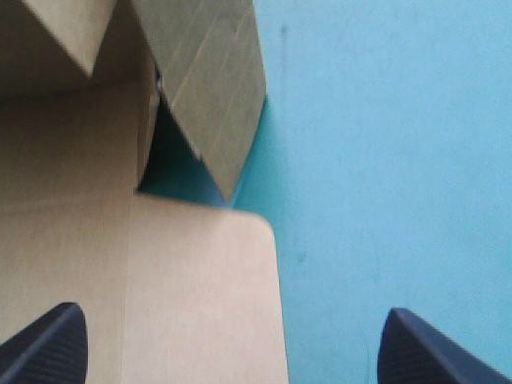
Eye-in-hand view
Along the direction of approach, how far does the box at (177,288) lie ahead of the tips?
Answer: roughly 16.9 centimeters
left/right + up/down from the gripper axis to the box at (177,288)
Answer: left by 3.4 centimeters, down by 8.2 centimeters
